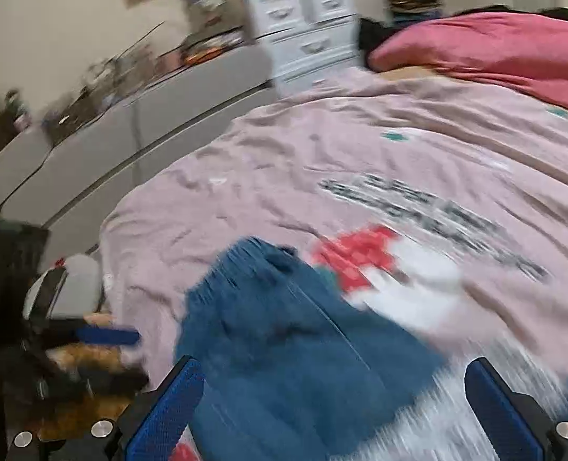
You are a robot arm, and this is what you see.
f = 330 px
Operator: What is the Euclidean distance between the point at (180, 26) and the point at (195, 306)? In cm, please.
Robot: Approx. 147.0 centimetres
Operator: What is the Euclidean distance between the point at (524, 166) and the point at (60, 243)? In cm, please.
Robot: Approx. 130.0 centimetres
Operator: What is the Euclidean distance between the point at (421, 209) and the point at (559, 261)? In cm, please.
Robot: Approx. 14.9 centimetres
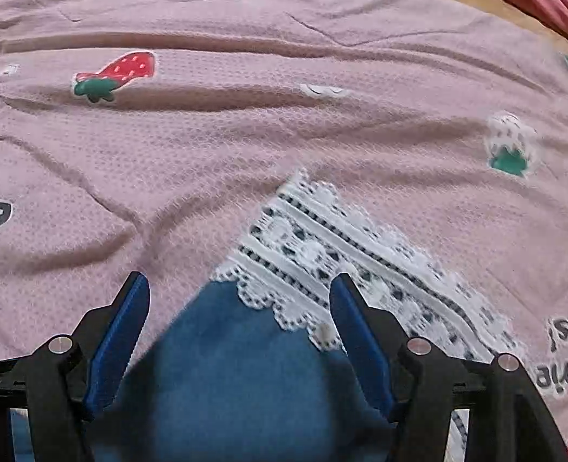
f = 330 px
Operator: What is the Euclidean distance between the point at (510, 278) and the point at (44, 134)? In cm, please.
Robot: Approx. 31.7 centimetres
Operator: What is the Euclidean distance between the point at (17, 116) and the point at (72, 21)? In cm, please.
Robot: Approx. 11.8 centimetres
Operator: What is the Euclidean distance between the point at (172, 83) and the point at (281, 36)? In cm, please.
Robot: Approx. 9.2 centimetres
